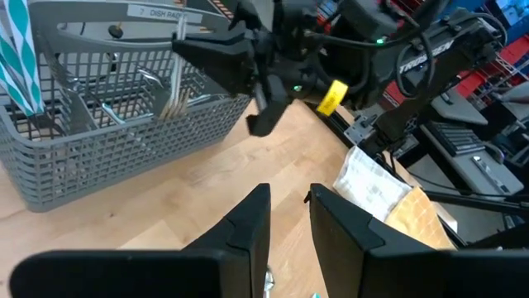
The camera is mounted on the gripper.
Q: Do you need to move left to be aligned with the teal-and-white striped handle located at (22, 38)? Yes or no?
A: Yes
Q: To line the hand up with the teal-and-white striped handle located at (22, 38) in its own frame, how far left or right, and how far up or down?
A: Left by 196 millimetres; up by 67 millimetres
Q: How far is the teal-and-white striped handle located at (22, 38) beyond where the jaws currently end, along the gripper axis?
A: 122 millimetres
